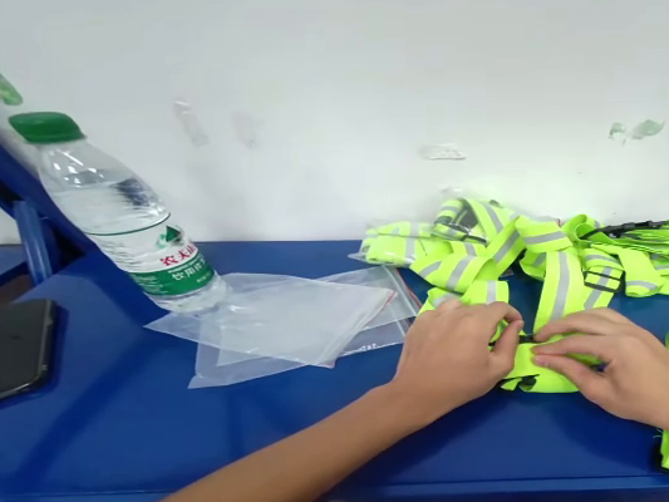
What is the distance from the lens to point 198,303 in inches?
18.31

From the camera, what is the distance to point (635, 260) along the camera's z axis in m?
0.372

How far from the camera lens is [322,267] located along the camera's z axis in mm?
590

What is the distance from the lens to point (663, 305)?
325 millimetres

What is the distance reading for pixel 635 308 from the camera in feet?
1.110

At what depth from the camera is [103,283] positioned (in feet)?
2.346

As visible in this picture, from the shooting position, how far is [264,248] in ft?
2.002

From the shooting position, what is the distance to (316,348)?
0.349m

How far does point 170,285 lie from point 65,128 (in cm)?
17.0

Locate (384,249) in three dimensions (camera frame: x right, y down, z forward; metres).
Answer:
(0.054, -0.004, 0.453)

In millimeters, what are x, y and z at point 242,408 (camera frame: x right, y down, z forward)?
(-144, 334, 684)

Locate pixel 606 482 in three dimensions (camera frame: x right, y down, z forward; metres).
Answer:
(0.175, 0.209, 0.199)

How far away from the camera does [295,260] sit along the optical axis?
1.972ft
